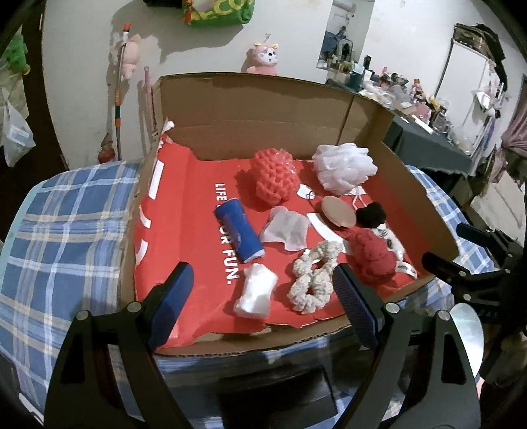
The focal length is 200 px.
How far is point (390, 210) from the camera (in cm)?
28.1
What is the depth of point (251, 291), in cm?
15.9
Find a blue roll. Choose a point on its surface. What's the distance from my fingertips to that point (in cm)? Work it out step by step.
Where the fingertips would meet: at (261, 263), depth ≈ 13.1 cm
Blue roll: at (229, 213), depth ≈ 22.0 cm
Ahead = object depth − fingertip depth = 22.0 − 13.1 = 8.9 cm
Right of the fingertips ≈ -3.5 cm
Down from the fingertips ≈ -3.2 cm
Total distance = √(ahead² + right² + down²) = √(8.9² + (-3.5)² + (-3.2)²) = 10.1 cm
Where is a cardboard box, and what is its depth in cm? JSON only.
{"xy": [224, 115], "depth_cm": 25.3}
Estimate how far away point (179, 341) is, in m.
0.13
